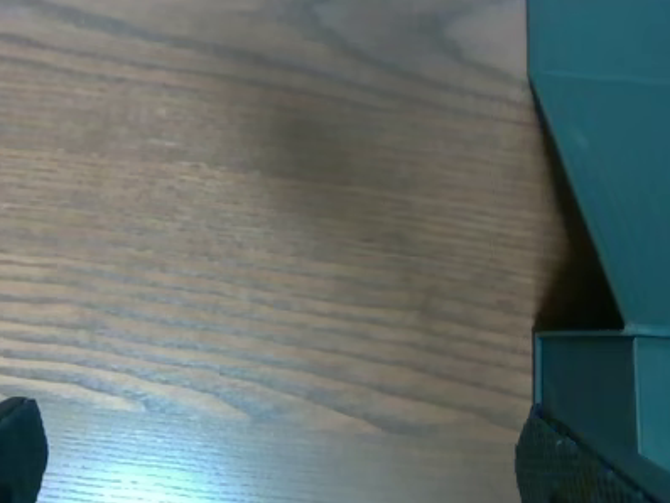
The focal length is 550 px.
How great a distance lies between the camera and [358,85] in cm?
34.3

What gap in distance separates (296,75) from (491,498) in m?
0.272

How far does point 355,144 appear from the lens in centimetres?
33.7

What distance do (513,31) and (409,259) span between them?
16.7cm

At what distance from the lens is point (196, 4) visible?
1.102ft

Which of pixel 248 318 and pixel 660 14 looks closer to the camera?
pixel 248 318

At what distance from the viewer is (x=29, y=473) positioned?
0.087 m

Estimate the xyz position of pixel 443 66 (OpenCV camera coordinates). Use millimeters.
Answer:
(67, -118, 353)

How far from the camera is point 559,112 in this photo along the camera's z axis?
0.343 m

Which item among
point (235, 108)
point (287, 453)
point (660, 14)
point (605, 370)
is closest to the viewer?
point (605, 370)

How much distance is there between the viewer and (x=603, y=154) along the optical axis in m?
0.325

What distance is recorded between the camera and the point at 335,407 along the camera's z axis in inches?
12.30

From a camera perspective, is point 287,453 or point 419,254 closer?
point 287,453

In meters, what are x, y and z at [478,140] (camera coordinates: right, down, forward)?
(0.088, -0.069, 0.349)

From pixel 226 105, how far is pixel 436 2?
15.3 centimetres

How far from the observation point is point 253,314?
313mm

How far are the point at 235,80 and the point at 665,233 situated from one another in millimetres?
251

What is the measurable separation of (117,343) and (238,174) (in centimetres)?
12.0

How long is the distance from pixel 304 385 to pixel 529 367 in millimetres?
131

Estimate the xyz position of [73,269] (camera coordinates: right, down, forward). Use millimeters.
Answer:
(-151, 10, 301)

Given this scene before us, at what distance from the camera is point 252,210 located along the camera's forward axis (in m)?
0.322

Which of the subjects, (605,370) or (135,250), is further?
(135,250)

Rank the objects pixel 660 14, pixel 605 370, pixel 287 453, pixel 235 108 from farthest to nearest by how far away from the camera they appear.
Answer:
pixel 660 14 → pixel 235 108 → pixel 287 453 → pixel 605 370
